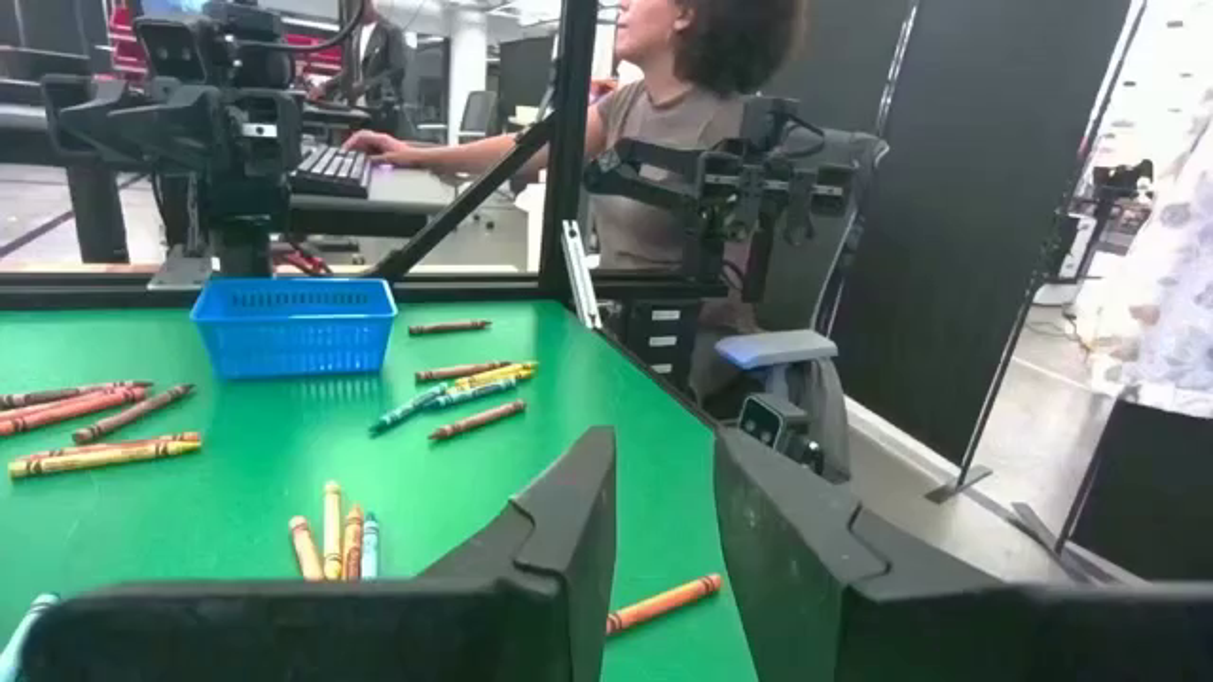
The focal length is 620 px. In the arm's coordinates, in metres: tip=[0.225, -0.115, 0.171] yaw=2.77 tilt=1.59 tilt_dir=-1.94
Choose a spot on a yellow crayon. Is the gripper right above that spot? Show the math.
Yellow crayon: at (330, 485)
Spot straight below the gripper: below the picture
Gap right in the picture ≈ -0.160 m
Gap up in the picture ≈ 0.222 m
Picture right, in the arm's axes = (cos(yaw), sin(yaw)) = (cos(2.77), sin(2.77)) = (-0.932, 0.363)
Picture up, in the arm's axes = (-sin(yaw), cos(yaw)) = (-0.363, -0.932)
Move = gap right * picture right + gap up * picture up = -0.160 * (-0.932, 0.363) + 0.222 * (-0.363, -0.932) = (0.069, -0.265) m
Goal = tip + move = (0.225, -0.115) + (0.069, -0.265) = (0.294, -0.380) m
Distance to move = sqrt(0.069^2 + (-0.265)^2) = 0.274 m
Lined up (within 0.02 m)? 0.274 >= 0.02, so no
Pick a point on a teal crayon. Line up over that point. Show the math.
Teal crayon: at (499, 387)
Spot straight below the gripper: below the picture
Gap right in the picture ≈ -0.089 m
Gap up in the picture ≈ 0.400 m
Picture right, in the arm's axes = (cos(yaw), sin(yaw)) = (cos(2.77), sin(2.77)) = (-0.932, 0.363)
Picture up, in the arm's axes = (-sin(yaw), cos(yaw)) = (-0.363, -0.932)
Move = gap right * picture right + gap up * picture up = -0.089 * (-0.932, 0.363) + 0.400 * (-0.363, -0.932) = (-0.062, -0.405) m
Goal = tip + move = (0.225, -0.115) + (-0.062, -0.405) = (0.163, -0.520) m
Distance to move = sqrt((-0.062)^2 + (-0.405)^2) = 0.410 m
Lined up before the move (within 0.02 m)? 0.410 >= 0.02, so no
